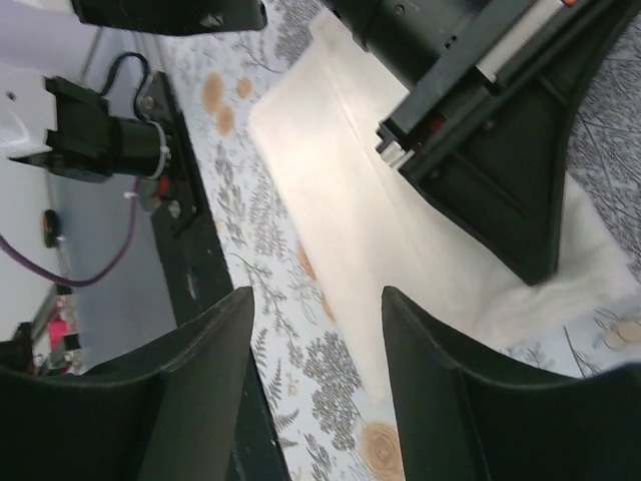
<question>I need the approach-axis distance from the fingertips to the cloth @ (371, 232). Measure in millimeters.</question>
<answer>Approximately 96 mm.</answer>
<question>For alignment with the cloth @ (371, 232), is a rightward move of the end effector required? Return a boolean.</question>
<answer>True</answer>
